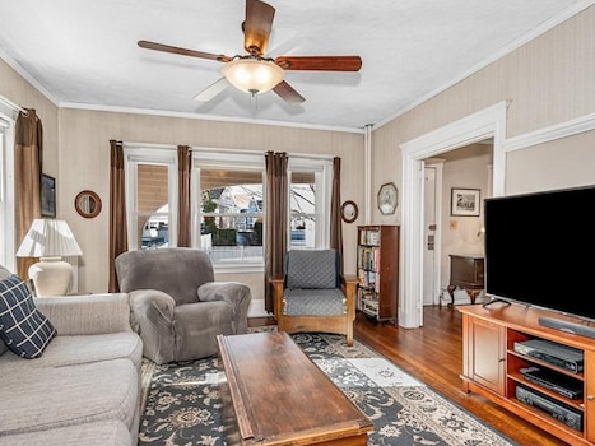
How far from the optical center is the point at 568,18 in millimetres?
2483

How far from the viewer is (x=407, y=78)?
142 inches

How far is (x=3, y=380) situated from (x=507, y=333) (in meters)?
2.70

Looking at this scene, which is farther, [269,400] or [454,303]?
[454,303]

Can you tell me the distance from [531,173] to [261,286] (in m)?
3.36

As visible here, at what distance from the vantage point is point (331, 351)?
3538mm

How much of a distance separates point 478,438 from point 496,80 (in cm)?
263

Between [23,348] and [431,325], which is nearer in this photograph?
[23,348]

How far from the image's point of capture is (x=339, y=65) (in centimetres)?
233

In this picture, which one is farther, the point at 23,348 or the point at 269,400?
the point at 23,348

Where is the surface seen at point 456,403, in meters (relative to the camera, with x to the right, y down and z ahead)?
(1.07, 1.21, 2.47)

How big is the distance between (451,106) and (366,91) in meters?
0.85

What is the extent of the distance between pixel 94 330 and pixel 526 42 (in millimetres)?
3606

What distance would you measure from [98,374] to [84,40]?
8.23ft

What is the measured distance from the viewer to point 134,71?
3.51 meters

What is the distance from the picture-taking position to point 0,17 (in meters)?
2.66

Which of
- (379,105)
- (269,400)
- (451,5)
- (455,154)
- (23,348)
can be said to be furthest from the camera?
(455,154)

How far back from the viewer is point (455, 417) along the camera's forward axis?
228 centimetres

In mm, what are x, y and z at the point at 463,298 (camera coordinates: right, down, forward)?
(2590, 1192, 5832)

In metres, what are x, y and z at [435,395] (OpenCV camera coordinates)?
(0.96, 1.21, 2.58)

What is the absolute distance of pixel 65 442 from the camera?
3.96 feet

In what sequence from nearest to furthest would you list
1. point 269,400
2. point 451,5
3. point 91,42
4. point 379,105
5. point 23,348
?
point 269,400 < point 23,348 < point 451,5 < point 91,42 < point 379,105

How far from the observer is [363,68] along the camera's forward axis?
3.40 meters
